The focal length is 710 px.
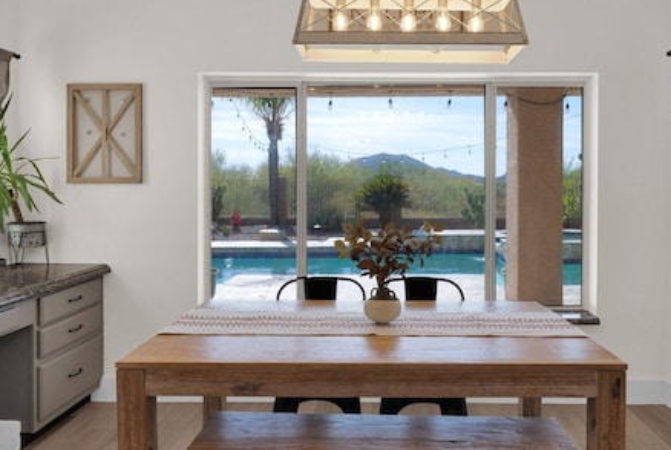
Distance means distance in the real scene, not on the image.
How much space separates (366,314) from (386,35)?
45.3 inches

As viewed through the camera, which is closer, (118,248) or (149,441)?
(149,441)

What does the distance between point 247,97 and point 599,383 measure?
3.10m

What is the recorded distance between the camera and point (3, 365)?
385cm

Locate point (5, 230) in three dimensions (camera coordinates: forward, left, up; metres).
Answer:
(4.46, 2.00, -0.03)

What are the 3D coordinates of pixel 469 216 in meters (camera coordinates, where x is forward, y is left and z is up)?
(4.70, -0.89, 0.06)

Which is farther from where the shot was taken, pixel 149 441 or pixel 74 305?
pixel 74 305

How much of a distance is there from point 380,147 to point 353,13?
1.96 metres

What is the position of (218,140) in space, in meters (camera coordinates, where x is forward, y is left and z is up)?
(4.76, 0.77, 0.57)

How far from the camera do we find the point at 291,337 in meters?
2.79

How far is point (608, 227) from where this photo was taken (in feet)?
14.6

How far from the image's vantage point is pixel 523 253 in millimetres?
4663

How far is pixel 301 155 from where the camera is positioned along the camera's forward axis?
4705 mm

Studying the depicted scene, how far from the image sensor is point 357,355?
8.17ft

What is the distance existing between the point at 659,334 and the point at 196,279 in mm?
2987

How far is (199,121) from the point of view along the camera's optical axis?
15.1ft

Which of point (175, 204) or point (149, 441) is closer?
point (149, 441)

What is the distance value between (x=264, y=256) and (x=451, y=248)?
1.25m

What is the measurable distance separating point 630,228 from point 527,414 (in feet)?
6.06

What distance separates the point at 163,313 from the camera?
4657mm

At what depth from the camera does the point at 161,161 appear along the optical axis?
15.1 ft
